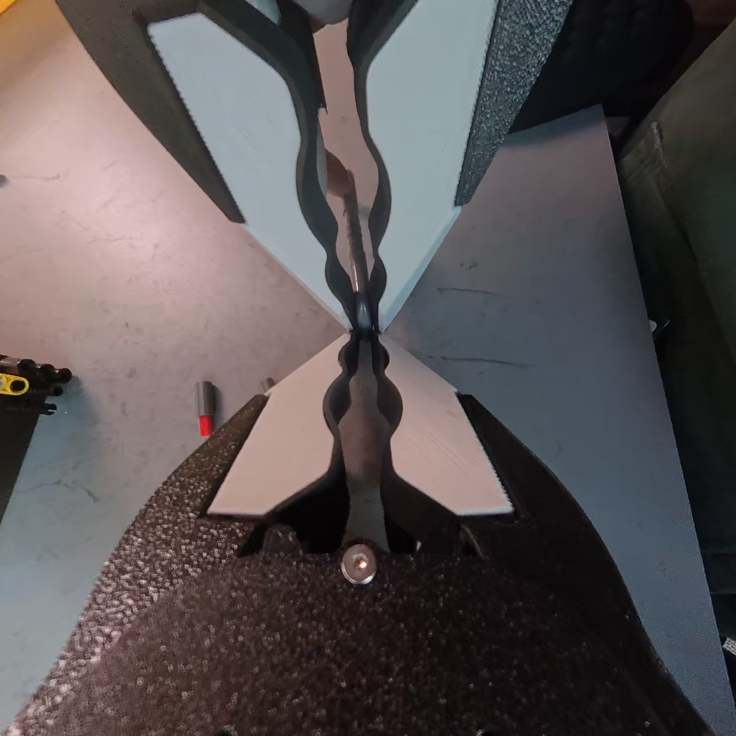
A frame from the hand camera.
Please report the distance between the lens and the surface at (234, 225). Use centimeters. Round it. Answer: 17 centimeters
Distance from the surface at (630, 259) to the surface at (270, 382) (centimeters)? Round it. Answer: 20 centimeters
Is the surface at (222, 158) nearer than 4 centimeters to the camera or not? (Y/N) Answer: N
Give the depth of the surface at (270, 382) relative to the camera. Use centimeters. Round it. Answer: 14 centimeters
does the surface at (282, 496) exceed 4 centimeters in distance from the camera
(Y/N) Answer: Y
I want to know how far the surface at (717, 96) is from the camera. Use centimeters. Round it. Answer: 15 centimeters
